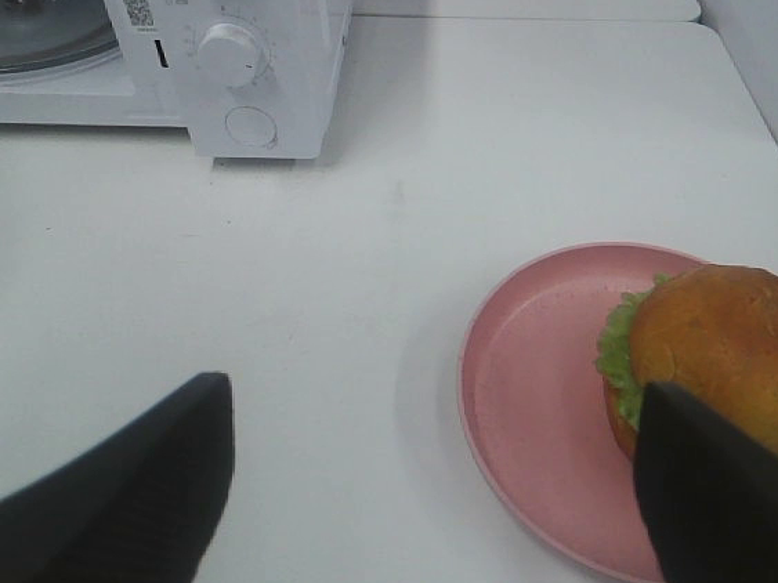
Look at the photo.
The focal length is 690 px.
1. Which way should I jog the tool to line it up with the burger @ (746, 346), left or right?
Right.
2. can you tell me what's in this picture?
a burger with some lettuce sits on a round pink plate on a white surface, with part of a white appliance with a knob behind it and two dark gripper fingers in the foreground.
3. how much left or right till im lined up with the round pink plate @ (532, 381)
Right 52 mm.
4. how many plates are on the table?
just one
